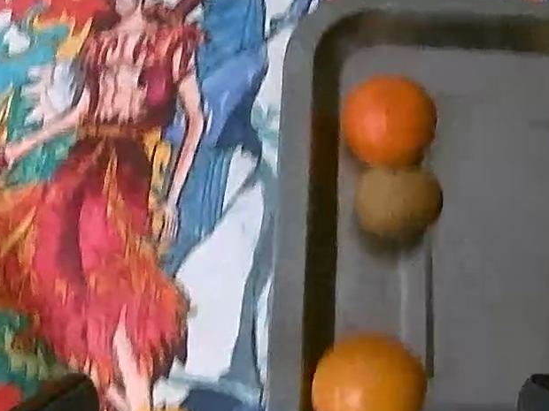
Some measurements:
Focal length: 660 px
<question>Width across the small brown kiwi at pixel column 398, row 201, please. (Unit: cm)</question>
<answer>~2.9 cm</answer>
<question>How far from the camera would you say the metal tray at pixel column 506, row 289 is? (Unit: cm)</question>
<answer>~22.6 cm</answer>
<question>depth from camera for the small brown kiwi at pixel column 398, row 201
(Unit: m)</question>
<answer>~0.213 m</answer>
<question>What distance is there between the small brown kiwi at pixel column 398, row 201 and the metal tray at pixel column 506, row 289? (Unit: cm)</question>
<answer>~5.3 cm</answer>
